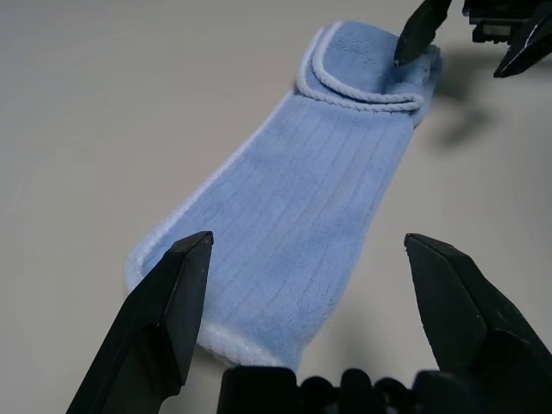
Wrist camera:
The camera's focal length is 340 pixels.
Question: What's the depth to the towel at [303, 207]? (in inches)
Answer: 8

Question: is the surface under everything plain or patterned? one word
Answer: plain

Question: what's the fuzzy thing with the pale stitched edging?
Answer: a folded towel

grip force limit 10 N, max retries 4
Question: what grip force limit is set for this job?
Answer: The grip force limit is 10 N.

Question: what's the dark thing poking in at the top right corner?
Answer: a black robot gripper

